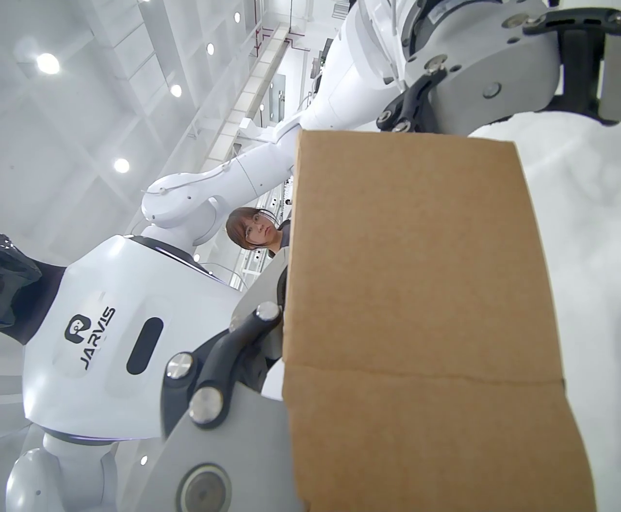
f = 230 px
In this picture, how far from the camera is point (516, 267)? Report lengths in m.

0.061 meters

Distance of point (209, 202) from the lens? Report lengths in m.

0.426 meters

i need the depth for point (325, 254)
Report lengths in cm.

6.4 centimeters

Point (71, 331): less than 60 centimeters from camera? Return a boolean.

True

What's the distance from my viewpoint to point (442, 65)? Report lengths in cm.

10.7 centimeters

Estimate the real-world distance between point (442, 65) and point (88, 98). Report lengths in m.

5.159 meters

